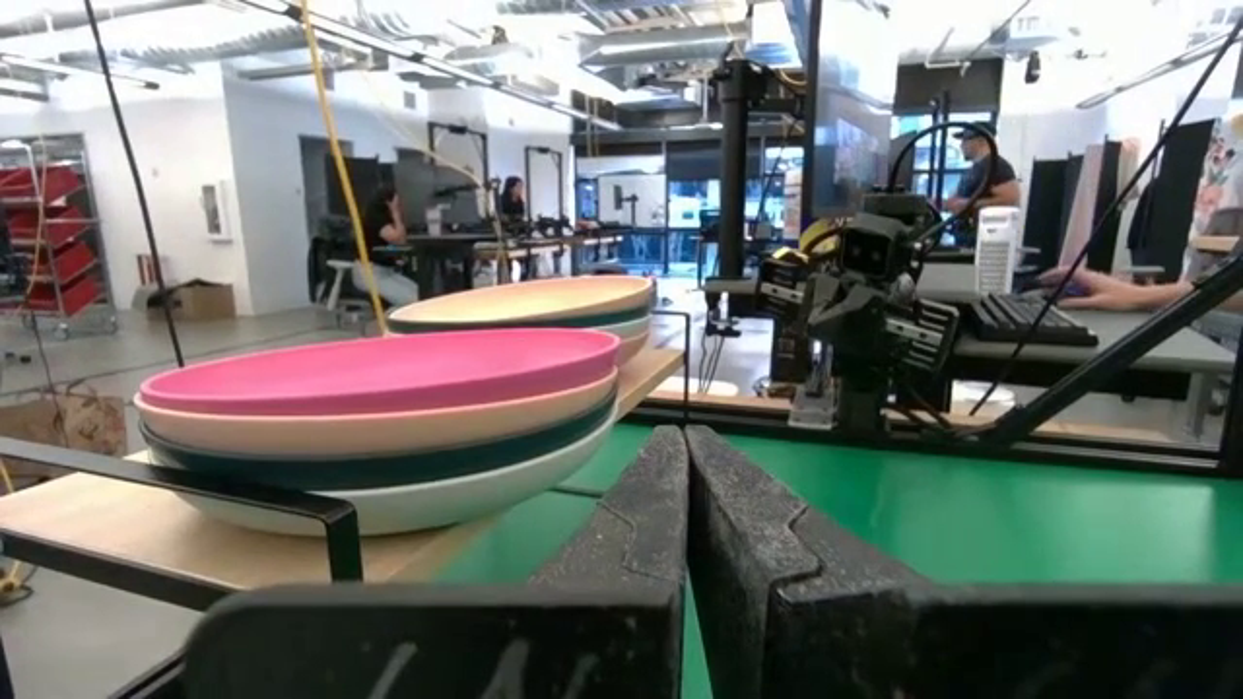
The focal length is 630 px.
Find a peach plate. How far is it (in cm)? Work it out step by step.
Pixel: (420, 430)
Edge pixels: (152, 430), (592, 407)
Apparent span = sqrt((592 - 152)^2 + (430 - 407)^2) = 441 px
Actual span: about 16.2 cm
Distance = focal length * actual span / apparent span = 630 * 16.2 / 441 = 23.1 cm
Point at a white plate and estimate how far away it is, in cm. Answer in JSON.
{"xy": [437, 503], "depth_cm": 23.0}
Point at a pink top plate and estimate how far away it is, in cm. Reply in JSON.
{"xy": [325, 367], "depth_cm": 33.5}
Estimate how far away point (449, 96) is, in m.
5.59
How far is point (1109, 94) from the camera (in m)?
4.84
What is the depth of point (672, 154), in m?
5.28
